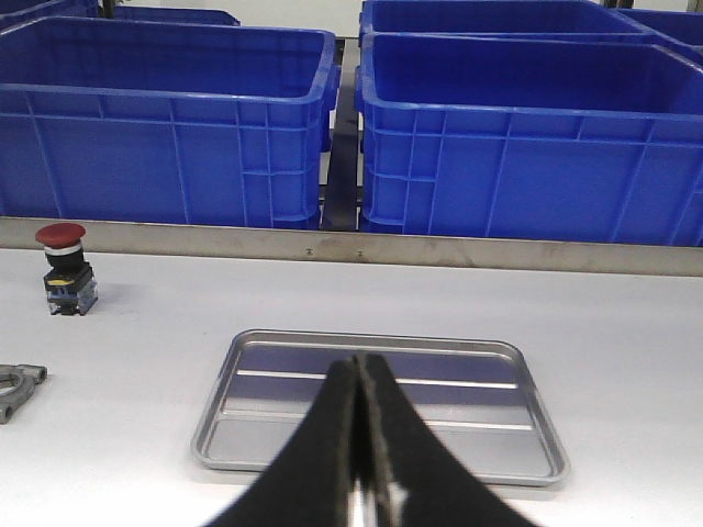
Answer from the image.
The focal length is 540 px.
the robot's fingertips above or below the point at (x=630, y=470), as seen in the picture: Above
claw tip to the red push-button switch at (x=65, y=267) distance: 43.1 centimeters
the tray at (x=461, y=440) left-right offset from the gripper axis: Right by 7.2 centimeters
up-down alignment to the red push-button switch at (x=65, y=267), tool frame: Down by 10.7 centimeters
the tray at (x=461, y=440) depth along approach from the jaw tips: 19.9 centimeters
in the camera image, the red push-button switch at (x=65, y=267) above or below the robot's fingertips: Above
